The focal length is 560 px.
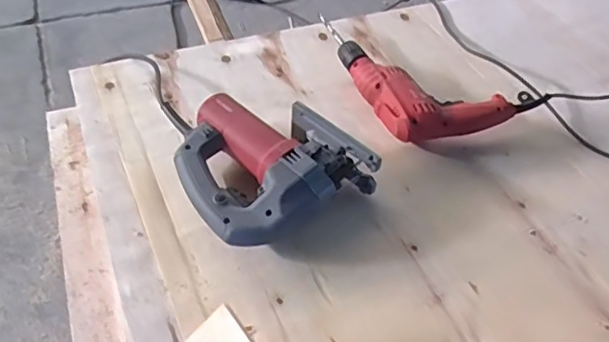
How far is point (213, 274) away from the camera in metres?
0.682

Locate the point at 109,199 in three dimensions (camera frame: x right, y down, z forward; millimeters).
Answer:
(-261, 38, 749)

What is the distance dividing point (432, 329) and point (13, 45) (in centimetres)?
120.3

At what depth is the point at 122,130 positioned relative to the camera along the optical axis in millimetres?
834

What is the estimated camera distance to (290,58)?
0.960 metres

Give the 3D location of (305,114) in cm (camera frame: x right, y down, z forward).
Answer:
(0.2, -7.8, 77.3)

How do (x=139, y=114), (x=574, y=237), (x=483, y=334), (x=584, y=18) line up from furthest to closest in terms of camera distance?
(x=584, y=18), (x=139, y=114), (x=574, y=237), (x=483, y=334)

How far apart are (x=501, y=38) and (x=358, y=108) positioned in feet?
1.240

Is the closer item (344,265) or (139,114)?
(344,265)

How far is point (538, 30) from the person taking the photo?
3.357ft

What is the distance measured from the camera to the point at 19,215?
1.038m

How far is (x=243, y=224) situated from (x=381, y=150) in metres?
0.262

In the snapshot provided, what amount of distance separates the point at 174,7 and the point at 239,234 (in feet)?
3.179

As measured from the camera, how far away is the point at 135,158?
2.622 feet

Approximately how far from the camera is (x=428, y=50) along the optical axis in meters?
0.981

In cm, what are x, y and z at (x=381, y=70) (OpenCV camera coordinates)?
(11.7, -15.5, 85.8)

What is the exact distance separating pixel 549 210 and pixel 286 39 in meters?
0.521

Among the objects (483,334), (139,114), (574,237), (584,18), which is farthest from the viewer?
(584,18)

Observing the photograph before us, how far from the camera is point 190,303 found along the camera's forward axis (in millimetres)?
654

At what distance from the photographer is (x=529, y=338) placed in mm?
651

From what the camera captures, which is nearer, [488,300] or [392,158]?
[488,300]

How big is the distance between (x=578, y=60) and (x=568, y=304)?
0.479 metres

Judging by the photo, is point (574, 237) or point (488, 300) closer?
point (488, 300)
